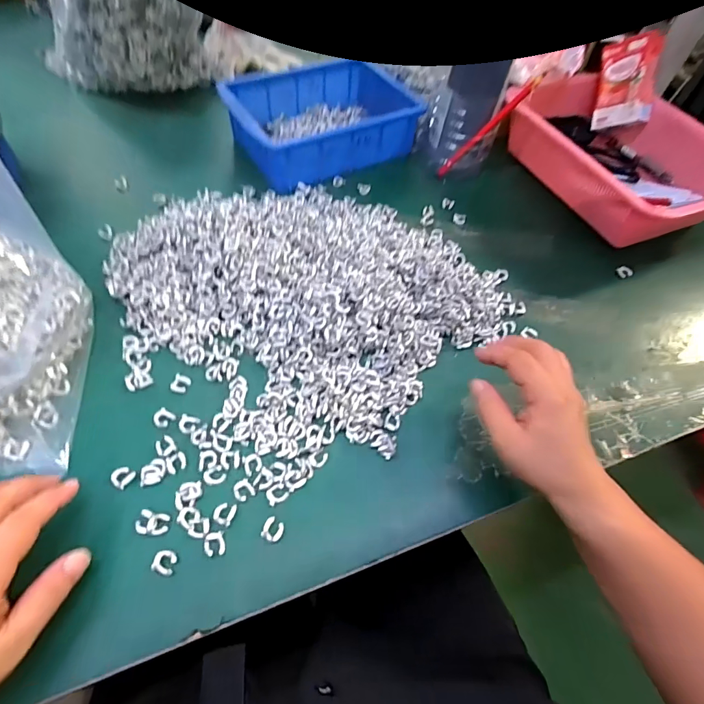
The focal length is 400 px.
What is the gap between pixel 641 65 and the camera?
52.7 cm

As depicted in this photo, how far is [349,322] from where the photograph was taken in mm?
384

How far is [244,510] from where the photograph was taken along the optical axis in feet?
1.011

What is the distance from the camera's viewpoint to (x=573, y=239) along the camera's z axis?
0.513 metres

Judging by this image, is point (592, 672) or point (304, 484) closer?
point (304, 484)

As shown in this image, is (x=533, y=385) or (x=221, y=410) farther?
(x=221, y=410)

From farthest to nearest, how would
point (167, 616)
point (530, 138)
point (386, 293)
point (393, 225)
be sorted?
point (530, 138)
point (393, 225)
point (386, 293)
point (167, 616)

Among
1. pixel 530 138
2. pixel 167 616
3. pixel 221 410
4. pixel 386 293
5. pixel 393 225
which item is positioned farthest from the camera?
pixel 530 138

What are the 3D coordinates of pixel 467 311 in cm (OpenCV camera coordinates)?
(12.0, -4.2, 41.3)

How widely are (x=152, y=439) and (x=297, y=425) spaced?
4.70 inches

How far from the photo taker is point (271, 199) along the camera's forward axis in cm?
47.9

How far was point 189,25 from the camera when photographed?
23.12 inches

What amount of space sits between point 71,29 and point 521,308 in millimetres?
708

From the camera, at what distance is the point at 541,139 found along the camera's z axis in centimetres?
53.6

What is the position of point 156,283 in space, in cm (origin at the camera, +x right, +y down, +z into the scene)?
(-19.9, -7.0, 40.6)

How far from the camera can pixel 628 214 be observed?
1.476 feet

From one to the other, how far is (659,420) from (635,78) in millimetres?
468

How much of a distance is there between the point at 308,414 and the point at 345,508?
0.083m

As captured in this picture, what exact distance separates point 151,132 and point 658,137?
782 mm

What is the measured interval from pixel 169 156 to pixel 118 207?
12.6 cm

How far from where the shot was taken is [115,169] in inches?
21.34

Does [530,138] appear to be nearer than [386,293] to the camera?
No

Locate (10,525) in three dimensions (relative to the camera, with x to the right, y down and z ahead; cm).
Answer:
(-21.2, 10.8, 24.7)
